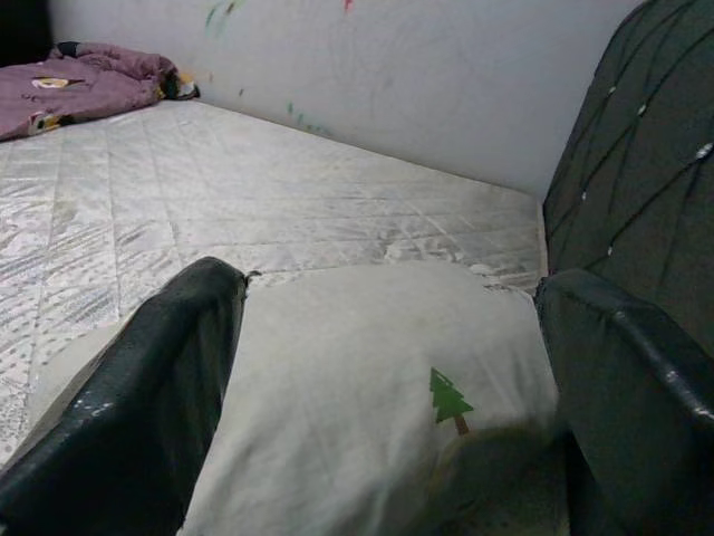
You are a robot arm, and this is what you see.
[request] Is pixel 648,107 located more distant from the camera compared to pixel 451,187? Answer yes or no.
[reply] no
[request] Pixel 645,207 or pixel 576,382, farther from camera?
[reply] pixel 645,207
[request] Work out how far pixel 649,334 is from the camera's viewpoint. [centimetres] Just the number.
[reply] 6.9
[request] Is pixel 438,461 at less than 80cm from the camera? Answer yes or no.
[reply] yes
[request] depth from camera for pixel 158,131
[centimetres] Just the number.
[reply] 124.1
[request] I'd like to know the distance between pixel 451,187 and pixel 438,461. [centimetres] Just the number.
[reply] 99.1
